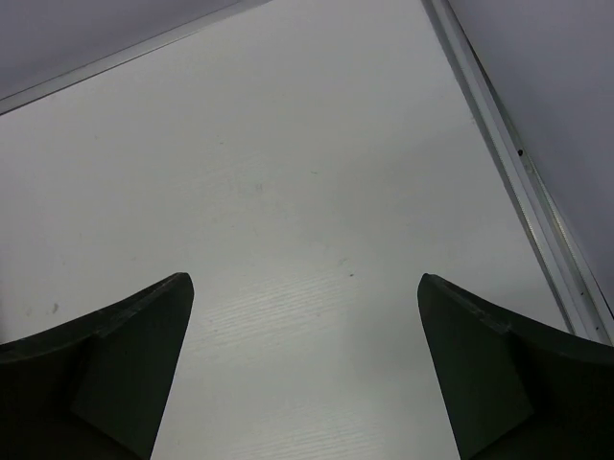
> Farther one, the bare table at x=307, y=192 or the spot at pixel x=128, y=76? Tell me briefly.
I'd go with the spot at pixel x=128, y=76.
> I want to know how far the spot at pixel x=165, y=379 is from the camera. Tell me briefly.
The camera is 0.122 meters from the spot at pixel x=165, y=379.
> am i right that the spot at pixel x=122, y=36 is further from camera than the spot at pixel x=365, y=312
yep
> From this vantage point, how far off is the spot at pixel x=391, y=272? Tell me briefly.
Somewhere near 0.376 meters.
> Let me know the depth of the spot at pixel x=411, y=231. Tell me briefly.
Looks like 0.381 meters.
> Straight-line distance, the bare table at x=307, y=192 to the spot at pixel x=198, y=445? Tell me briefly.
It comes to 0.284 meters.
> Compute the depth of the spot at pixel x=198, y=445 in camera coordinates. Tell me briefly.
The depth is 0.379 meters.
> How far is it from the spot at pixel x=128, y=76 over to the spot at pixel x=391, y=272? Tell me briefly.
~0.419 meters
